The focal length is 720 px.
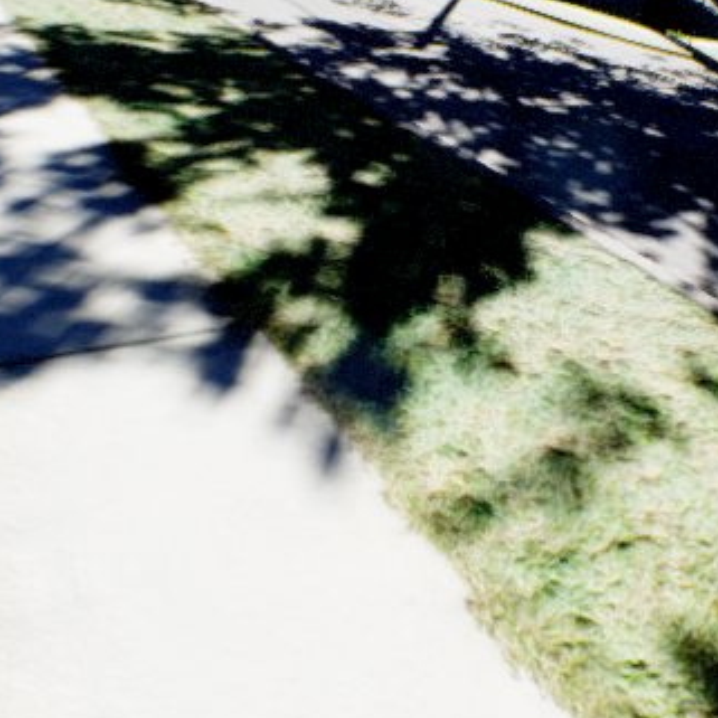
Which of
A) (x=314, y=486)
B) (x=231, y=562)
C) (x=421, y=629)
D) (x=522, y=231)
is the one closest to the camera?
(x=421, y=629)

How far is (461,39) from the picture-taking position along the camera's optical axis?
9621 millimetres

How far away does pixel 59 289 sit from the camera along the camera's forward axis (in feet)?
8.39

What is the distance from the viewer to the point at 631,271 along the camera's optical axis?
10.9ft

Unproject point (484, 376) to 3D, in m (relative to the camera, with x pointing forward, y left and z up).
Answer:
(2.40, -0.43, -0.06)

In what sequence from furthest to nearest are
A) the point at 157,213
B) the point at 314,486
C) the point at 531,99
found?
the point at 531,99
the point at 157,213
the point at 314,486

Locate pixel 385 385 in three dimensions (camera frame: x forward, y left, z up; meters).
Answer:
(2.30, -0.09, -0.08)

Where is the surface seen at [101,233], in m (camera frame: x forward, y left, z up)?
(2.94, 0.97, 0.50)

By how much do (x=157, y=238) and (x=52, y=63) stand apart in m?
2.63

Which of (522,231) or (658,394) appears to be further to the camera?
(522,231)

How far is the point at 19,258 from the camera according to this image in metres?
2.70

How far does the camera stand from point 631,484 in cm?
203

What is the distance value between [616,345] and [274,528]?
1.55 m

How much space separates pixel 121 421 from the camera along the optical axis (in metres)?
2.05

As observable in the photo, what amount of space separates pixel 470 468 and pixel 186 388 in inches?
33.3

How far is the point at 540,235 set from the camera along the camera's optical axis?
11.6ft

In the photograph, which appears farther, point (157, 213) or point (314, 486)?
point (157, 213)

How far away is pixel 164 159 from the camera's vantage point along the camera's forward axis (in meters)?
3.67

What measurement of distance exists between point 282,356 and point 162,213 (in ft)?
3.78

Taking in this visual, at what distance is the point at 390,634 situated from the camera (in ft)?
5.21

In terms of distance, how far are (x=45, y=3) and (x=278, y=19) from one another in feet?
9.42

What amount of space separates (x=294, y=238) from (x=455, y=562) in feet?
5.79

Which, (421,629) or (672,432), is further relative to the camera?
(672,432)
